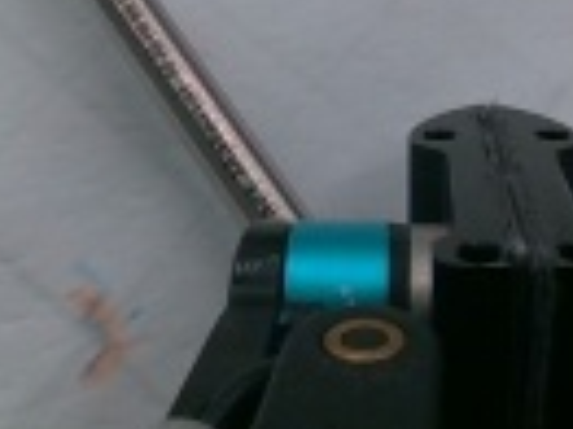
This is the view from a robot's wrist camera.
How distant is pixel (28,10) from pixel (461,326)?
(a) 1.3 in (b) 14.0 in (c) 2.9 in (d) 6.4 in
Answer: (c)
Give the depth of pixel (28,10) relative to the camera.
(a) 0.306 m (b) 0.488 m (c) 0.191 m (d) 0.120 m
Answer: (d)
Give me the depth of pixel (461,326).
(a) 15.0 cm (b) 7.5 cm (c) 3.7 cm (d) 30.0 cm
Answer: (b)
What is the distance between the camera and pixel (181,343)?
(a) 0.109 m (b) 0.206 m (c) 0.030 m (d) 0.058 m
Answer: (a)
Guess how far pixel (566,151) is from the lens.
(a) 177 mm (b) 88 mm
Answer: (b)
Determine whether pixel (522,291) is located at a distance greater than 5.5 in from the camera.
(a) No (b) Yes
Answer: (a)
